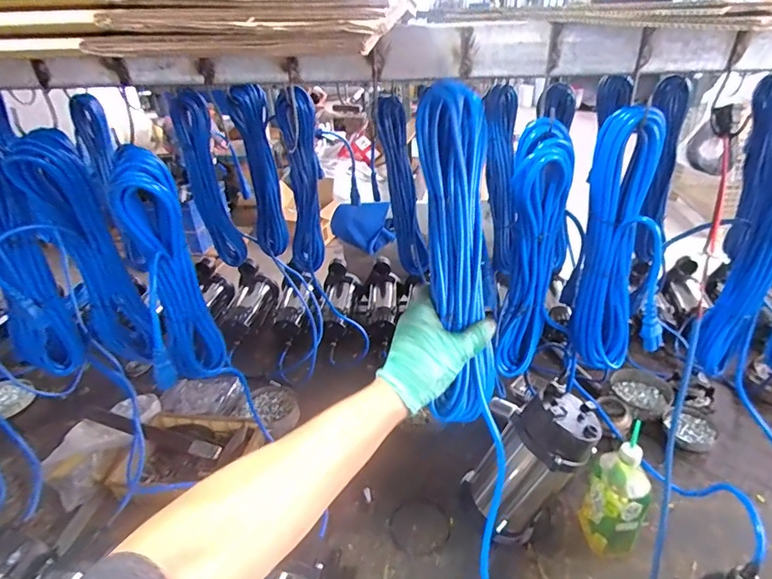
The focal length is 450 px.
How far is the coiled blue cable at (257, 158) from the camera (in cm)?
92.9
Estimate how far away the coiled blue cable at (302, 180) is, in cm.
92.8
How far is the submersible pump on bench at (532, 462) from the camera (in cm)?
76.2
